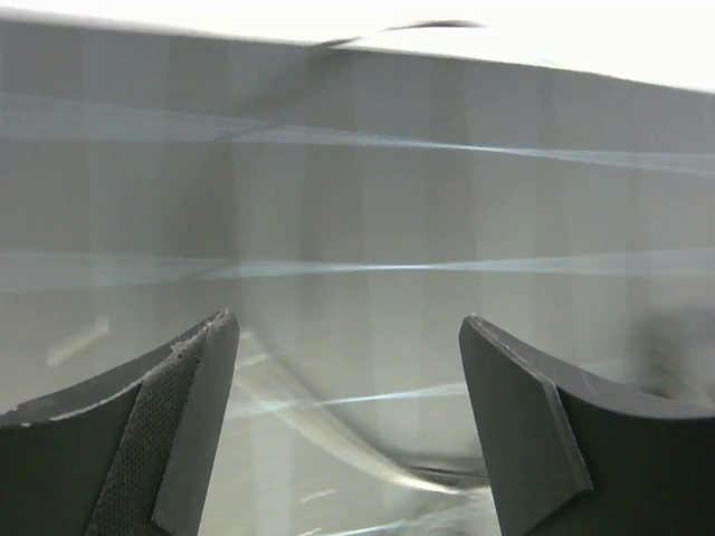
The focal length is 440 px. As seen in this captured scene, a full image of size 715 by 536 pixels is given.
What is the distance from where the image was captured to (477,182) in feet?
1.328

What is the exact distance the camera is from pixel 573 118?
43.9 cm

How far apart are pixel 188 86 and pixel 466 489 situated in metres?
0.410

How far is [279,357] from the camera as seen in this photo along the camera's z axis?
1.140 feet

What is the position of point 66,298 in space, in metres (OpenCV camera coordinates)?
(-0.207, 0.020, 0.308)

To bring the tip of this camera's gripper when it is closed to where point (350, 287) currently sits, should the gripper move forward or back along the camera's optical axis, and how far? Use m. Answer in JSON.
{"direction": "forward", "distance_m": 0.217}

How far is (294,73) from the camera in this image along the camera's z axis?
14.24 inches

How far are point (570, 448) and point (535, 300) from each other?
0.364m

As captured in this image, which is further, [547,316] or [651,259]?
[651,259]

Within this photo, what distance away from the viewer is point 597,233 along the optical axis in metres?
0.440

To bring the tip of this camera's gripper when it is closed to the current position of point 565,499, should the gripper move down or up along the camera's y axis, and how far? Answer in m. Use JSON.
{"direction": "down", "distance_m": 0.023}

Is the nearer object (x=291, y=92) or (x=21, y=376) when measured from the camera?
(x=21, y=376)

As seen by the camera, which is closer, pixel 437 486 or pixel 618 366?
pixel 437 486

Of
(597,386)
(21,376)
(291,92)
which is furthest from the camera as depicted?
(291,92)

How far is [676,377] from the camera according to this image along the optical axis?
460 mm

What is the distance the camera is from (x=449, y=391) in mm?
387

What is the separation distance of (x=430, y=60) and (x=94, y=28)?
273mm

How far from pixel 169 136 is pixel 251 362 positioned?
184 millimetres

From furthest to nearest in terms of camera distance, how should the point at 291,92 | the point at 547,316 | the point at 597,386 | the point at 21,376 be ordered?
the point at 547,316 → the point at 291,92 → the point at 21,376 → the point at 597,386

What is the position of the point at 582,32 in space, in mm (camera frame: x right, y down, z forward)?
(212, -224, 410)

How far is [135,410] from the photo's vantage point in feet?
0.266

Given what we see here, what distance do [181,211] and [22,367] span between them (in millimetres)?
152

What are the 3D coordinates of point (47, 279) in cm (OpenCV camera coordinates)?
(-21.9, 0.7, 30.5)

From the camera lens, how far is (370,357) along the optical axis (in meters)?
0.368

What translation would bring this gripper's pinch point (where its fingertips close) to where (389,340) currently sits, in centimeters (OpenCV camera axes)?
(3.0, 4.1, 22.4)

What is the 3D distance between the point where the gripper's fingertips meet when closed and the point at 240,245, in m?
0.216

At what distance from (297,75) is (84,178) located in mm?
182
